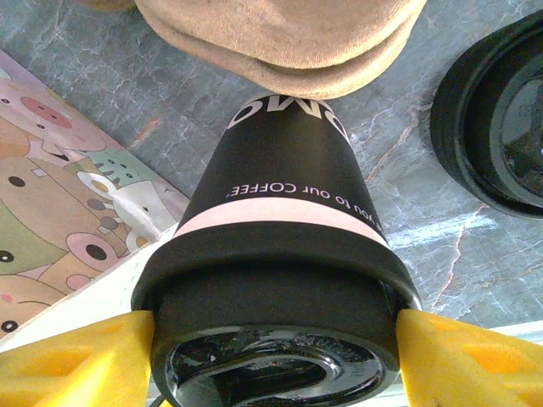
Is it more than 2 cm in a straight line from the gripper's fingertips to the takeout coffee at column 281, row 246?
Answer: Yes.
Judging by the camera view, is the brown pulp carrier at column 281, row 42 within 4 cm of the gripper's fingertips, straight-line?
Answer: No.
